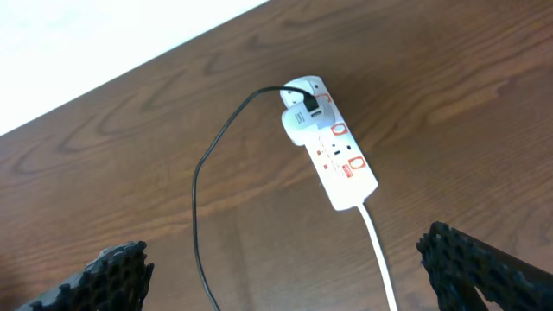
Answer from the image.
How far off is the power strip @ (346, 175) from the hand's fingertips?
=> about 29 cm
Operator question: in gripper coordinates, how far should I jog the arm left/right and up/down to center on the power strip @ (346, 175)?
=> 9 cm right / 11 cm down
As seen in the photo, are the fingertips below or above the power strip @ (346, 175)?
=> below
